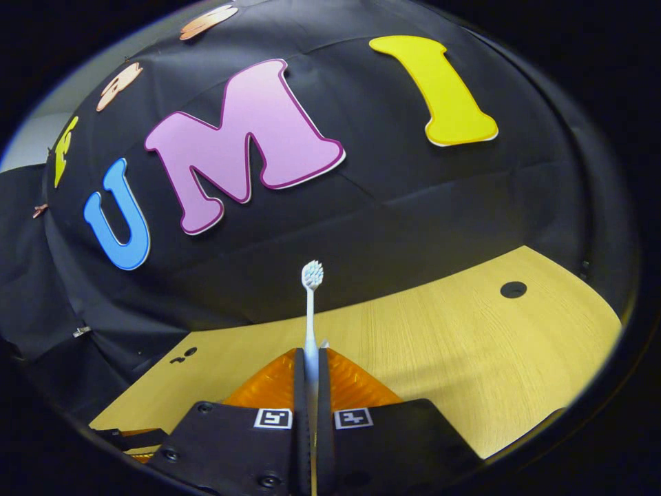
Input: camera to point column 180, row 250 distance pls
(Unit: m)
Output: 0.430
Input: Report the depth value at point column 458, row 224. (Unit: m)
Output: 0.375
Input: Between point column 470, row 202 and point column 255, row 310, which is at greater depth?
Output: point column 255, row 310
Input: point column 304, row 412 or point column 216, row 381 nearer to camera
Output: point column 304, row 412
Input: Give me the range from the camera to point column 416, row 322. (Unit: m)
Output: 0.344
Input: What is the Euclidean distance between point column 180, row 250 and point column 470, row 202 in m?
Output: 0.629
